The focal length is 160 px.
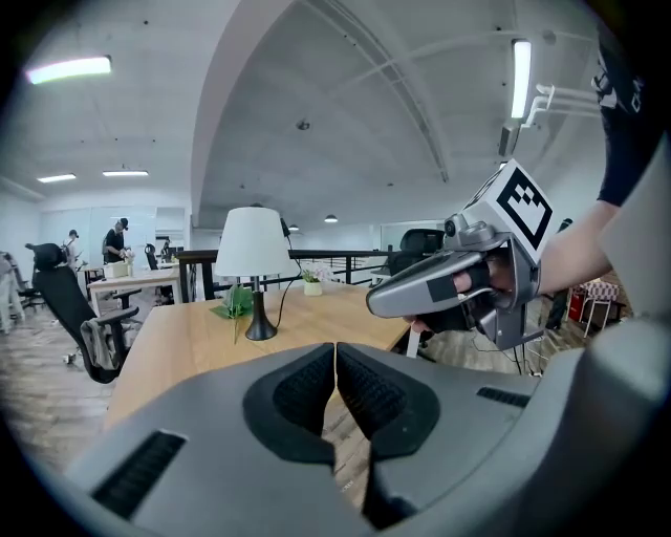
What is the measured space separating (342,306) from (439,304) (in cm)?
66.3

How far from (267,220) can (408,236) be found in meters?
1.032

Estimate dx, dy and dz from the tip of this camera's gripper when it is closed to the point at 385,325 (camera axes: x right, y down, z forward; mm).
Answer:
(174, 161, 436)

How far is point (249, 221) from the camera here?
14.12 inches

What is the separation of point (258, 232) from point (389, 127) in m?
3.967

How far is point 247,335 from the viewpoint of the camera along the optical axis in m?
0.433

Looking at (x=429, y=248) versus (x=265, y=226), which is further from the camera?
(x=429, y=248)

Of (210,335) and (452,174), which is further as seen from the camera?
(452,174)

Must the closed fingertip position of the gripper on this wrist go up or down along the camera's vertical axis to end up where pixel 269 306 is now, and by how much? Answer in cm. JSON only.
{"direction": "down", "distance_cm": 13.8}

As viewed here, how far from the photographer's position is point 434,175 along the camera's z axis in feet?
14.411

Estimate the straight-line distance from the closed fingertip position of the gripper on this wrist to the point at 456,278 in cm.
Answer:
10.5

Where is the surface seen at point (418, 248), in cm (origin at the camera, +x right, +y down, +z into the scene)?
(61.4, -14.2, 108.6)

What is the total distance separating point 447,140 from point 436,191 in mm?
2567

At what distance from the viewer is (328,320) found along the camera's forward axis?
1.960 feet

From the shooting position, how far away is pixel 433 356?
1.405m

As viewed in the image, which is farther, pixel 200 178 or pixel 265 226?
pixel 200 178

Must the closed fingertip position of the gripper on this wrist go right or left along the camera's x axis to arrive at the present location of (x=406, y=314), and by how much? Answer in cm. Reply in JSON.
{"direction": "right", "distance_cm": 5.5}

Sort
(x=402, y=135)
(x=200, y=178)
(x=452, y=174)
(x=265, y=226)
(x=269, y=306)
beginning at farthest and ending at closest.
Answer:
(x=452, y=174), (x=402, y=135), (x=200, y=178), (x=269, y=306), (x=265, y=226)

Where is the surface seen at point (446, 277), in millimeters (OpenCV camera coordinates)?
(91, 8, 115)

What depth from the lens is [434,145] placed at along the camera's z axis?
108.16 inches

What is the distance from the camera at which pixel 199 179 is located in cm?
191.4

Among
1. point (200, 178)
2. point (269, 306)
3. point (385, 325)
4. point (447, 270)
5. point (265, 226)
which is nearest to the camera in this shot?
point (447, 270)

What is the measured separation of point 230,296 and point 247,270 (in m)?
0.327

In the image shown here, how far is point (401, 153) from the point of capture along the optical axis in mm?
3554

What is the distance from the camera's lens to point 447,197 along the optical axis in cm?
480.1

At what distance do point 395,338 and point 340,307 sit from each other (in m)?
0.327

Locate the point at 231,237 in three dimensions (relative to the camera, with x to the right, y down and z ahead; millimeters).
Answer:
(-261, -74, 351)
